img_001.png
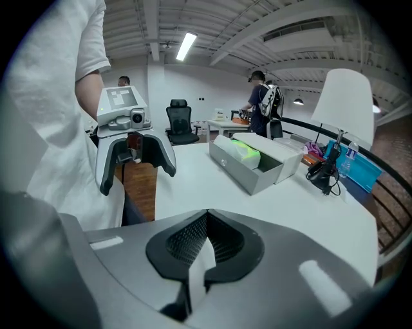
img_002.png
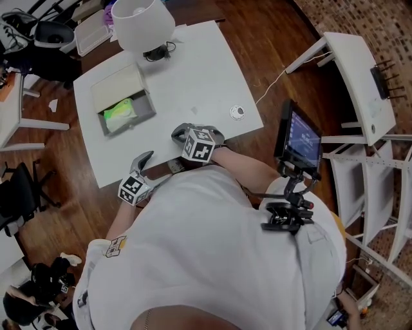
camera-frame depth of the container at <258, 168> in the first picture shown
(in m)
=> ~0.295 m
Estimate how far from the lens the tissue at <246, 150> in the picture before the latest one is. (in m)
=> ~0.268 m
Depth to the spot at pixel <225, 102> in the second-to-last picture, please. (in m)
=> ~3.463 m
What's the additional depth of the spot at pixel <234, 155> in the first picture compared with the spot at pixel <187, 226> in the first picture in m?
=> ~0.189 m
